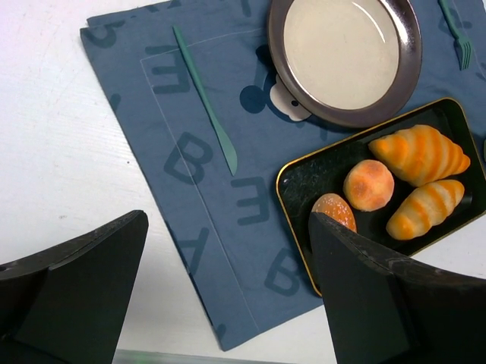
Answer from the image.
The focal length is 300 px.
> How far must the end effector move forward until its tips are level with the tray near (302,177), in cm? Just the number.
16.9
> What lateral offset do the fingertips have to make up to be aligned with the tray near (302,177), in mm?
right: 88
